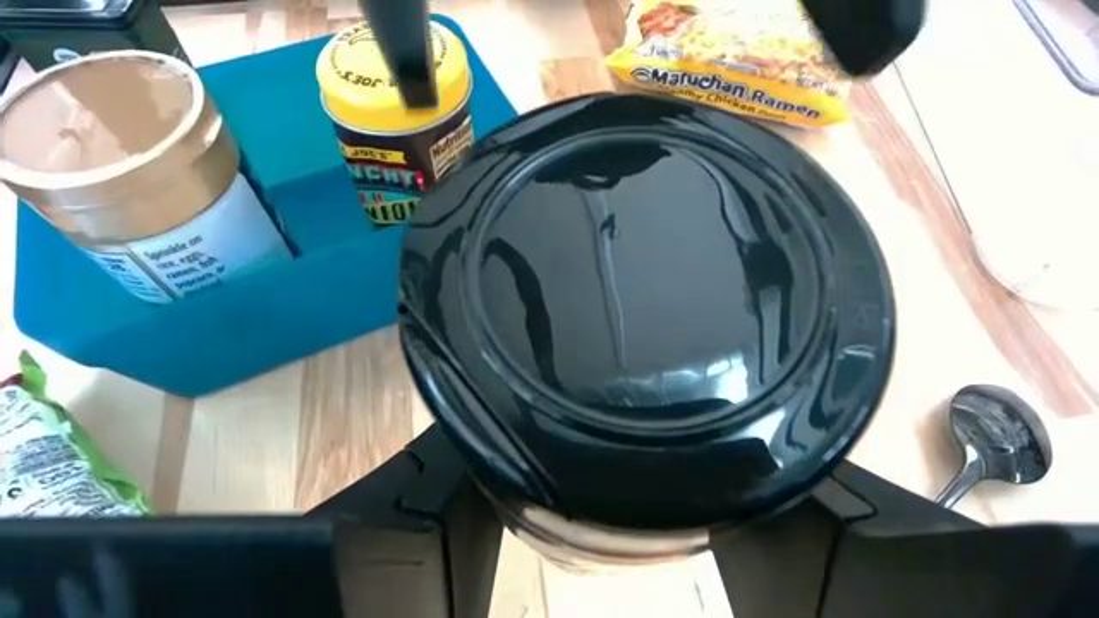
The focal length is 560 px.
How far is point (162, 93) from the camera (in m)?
0.165
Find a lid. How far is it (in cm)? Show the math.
Location: (646, 292)
Opposite edges: (400, 311), (892, 311)
Size in pixels = 892 - 400 = 492 px
Physical size ≈ 4.1 cm
Depth = focal length * physical size / size in pixels = 560 * 4.1 / 492 = 4.7 cm
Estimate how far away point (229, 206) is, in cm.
17.9
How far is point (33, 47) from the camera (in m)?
0.245
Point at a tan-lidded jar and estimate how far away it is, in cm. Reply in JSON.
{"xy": [121, 155], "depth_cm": 15.4}
